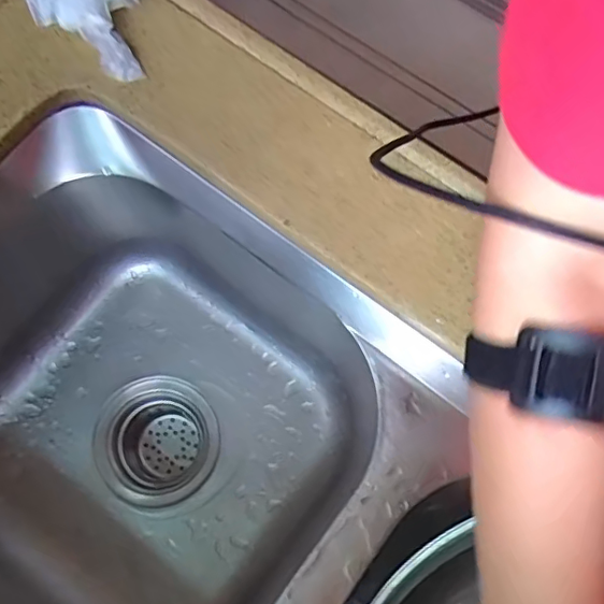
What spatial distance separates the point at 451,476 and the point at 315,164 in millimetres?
215

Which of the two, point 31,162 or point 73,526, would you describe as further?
point 73,526

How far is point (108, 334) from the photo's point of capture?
54.8cm

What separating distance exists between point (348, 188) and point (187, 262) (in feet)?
0.659

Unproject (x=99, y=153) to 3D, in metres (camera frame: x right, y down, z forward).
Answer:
(-0.142, -0.104, 0.431)

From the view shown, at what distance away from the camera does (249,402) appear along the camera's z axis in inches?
21.08

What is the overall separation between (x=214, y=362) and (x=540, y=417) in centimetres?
35.6

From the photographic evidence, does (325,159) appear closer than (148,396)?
Yes

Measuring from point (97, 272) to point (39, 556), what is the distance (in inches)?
9.26

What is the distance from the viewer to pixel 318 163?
392mm

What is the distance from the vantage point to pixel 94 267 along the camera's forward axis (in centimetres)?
52.8

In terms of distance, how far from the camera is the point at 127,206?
19.14 inches

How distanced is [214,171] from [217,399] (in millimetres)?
226

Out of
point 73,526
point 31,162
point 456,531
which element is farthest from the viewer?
point 73,526

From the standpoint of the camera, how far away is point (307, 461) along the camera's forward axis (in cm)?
51.5

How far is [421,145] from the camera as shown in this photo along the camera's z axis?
0.390 m

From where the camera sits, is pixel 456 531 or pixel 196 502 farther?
pixel 196 502

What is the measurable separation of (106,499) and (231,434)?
0.117m

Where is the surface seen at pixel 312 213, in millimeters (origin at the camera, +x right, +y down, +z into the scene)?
(6, -55, 383)

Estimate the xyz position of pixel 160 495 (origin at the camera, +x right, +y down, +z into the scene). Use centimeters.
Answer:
(-12.1, 16.6, 51.7)

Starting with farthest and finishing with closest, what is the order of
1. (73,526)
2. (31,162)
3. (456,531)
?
(73,526) > (31,162) > (456,531)

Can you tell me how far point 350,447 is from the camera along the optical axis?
0.494 meters

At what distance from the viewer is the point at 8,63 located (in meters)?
0.403
